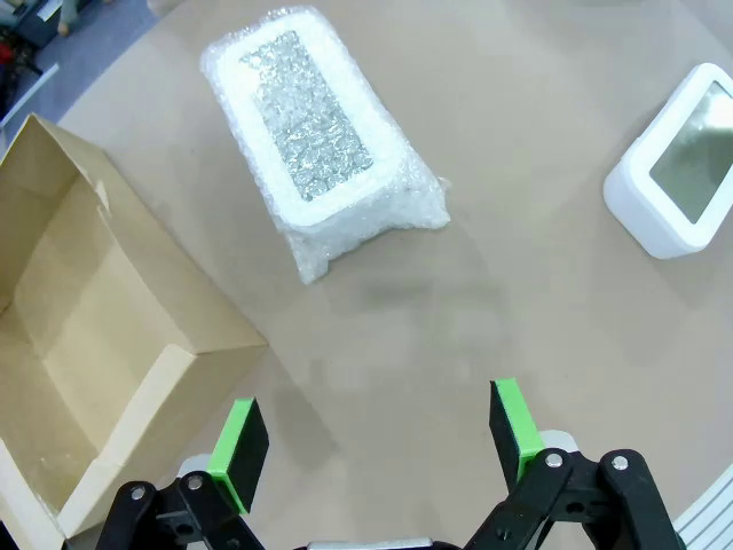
<question>What's the depth to the point at (x=280, y=393)? [inches] A rough figure will do.</question>
<answer>10 inches</answer>
<question>Quick one: the point at (x=99, y=69) or the point at (x=268, y=102), which is farther out from the camera?</question>
<answer>the point at (x=99, y=69)</answer>
<question>Compare the depth of the point at (x=576, y=230) and the point at (x=167, y=187). Which is farther?</question>
<answer>the point at (x=167, y=187)</answer>
<question>Depth to the point at (x=458, y=206), please. [inches] A rough figure will do.</question>
<answer>10 inches</answer>
<question>i need the depth for the point at (x=313, y=339)
[inches] A rough figure will do.</question>
<answer>10 inches</answer>
